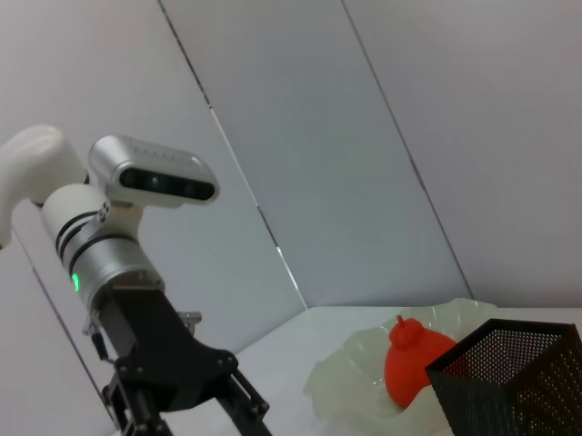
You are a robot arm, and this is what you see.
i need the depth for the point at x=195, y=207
100.3 cm

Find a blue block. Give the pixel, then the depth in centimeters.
no blue block visible

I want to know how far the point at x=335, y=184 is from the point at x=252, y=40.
26.5 cm

